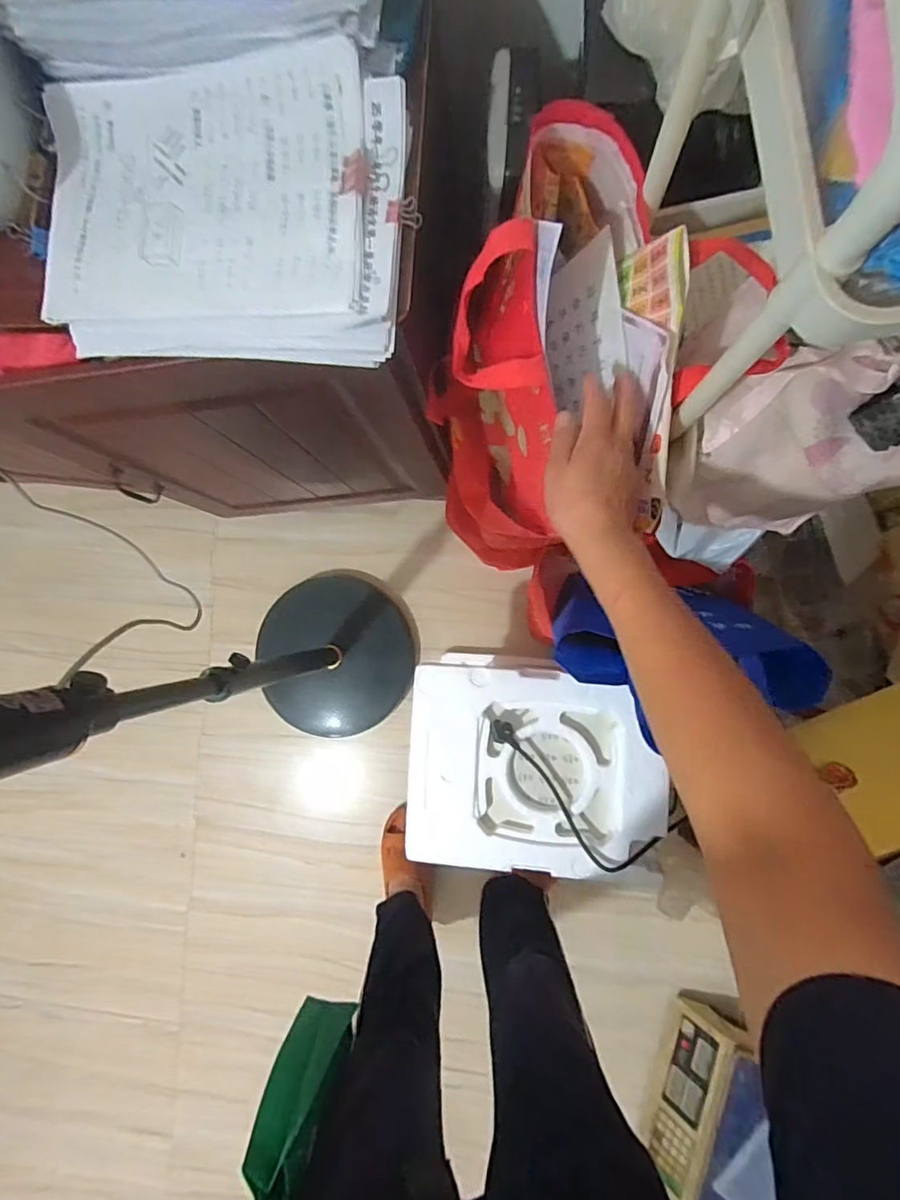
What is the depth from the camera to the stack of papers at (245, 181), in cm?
48.2
